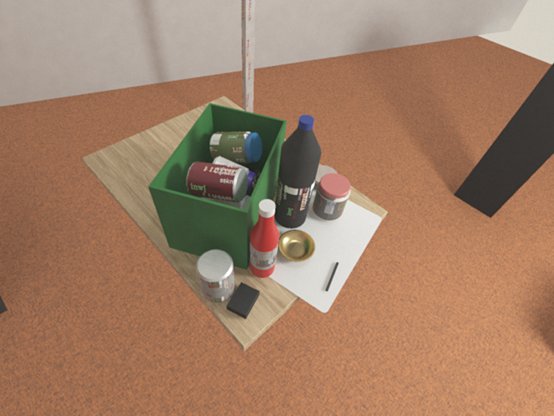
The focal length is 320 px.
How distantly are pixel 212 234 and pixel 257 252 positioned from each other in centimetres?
10.5

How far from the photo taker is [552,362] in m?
1.593

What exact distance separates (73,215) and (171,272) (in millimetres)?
737

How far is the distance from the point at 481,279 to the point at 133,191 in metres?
1.909

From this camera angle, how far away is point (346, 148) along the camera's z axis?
98.97 inches

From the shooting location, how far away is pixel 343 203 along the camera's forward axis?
81.7 centimetres

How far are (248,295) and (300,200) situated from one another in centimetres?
24.7

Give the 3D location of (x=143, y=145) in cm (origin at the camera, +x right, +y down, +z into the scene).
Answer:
(-42.0, -19.4, 100.9)

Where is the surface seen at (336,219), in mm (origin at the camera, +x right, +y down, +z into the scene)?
(161, 31, 868)

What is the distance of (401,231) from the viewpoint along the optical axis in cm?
204.0

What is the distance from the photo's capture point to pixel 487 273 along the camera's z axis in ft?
6.202

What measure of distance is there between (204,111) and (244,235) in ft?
1.089

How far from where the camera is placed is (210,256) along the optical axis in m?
0.657

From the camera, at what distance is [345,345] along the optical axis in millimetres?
1572

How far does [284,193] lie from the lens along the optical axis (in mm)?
754

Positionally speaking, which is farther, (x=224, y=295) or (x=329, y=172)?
(x=329, y=172)

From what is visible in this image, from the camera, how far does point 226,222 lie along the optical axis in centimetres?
63.8

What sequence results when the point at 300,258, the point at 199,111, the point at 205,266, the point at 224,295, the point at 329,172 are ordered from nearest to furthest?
the point at 205,266
the point at 224,295
the point at 300,258
the point at 329,172
the point at 199,111

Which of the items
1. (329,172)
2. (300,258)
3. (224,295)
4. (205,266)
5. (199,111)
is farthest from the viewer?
(199,111)

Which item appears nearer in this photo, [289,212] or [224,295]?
[224,295]

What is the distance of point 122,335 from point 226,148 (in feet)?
4.034

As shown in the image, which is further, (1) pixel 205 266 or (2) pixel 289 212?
(2) pixel 289 212

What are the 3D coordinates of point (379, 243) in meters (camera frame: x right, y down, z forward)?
(0.629, 0.214, 1.970)
